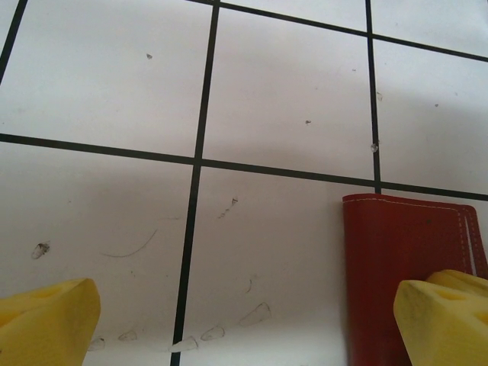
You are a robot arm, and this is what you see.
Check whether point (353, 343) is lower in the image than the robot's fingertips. Yes.
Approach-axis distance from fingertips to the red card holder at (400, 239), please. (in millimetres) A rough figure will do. 59 mm.
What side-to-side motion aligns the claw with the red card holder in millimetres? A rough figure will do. 81 mm right.
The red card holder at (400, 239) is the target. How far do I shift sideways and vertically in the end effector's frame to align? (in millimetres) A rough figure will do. 81 mm right; 23 mm down.
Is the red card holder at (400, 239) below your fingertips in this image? No.
